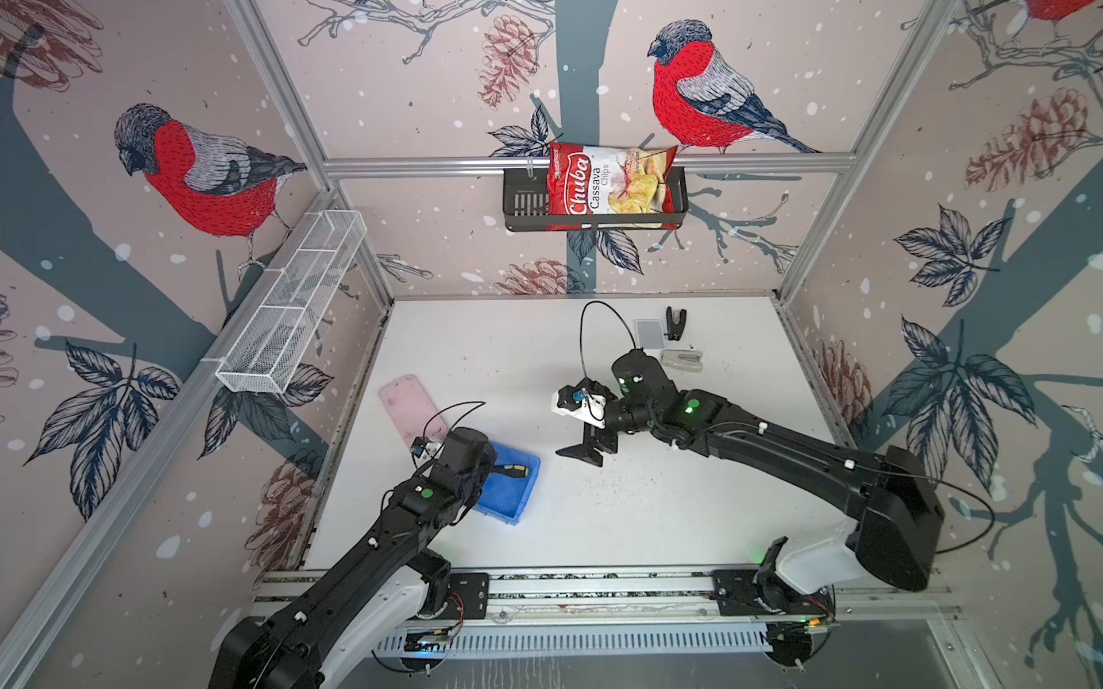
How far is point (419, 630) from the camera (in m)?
0.726
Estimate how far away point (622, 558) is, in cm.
81.3
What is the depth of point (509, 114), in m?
0.888
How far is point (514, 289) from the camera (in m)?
1.261
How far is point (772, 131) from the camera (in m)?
0.920
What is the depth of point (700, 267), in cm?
121.1
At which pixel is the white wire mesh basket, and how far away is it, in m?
(293, 294), 0.809 m
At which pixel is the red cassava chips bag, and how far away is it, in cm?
(584, 179), 89.2 cm
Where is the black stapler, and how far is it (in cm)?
(674, 330), 112.2 cm
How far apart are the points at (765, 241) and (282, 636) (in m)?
1.235
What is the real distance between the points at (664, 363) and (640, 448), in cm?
24.3
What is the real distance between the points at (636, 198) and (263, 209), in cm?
73.6
